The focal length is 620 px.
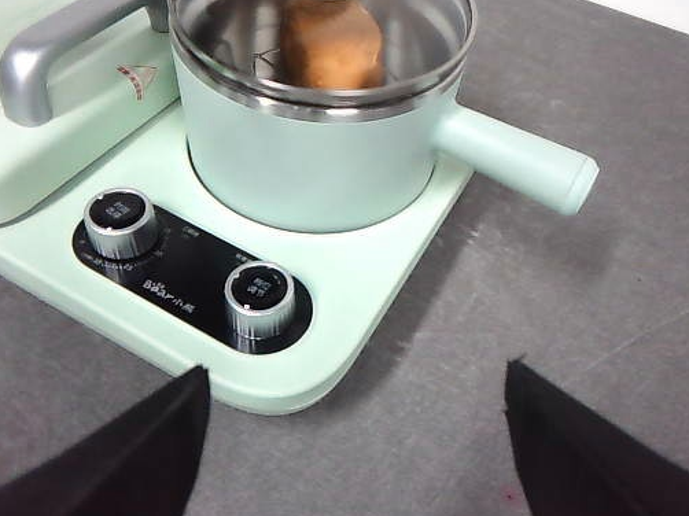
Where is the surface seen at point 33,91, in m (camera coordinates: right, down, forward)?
(-0.157, -0.085, 0.315)

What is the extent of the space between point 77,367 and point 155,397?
26.0 centimetres

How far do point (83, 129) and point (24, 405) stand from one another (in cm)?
14.8

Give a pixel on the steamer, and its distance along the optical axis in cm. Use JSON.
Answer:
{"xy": [306, 155], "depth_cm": 29.6}

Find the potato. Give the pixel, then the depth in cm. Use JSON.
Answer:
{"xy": [334, 41], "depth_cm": 31.5}

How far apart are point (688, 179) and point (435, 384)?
0.283 m

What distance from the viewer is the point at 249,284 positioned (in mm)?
296

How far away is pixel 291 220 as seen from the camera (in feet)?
1.104

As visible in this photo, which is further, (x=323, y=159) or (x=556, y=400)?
(x=323, y=159)

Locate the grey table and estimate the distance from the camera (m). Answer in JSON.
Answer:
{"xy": [621, 280], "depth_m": 0.409}

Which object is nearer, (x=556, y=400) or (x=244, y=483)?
(x=556, y=400)

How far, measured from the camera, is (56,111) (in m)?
0.333

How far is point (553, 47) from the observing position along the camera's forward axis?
579 mm

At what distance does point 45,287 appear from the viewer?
312mm

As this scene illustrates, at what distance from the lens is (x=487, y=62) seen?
0.555 metres

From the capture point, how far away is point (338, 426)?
13.10 inches

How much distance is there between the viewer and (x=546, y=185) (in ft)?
0.984

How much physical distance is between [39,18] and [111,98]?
0.090m

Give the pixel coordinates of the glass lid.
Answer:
(415, 4)

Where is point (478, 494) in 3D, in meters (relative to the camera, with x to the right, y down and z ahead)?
(0.067, 0.119, 0.316)

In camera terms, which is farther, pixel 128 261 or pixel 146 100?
pixel 146 100
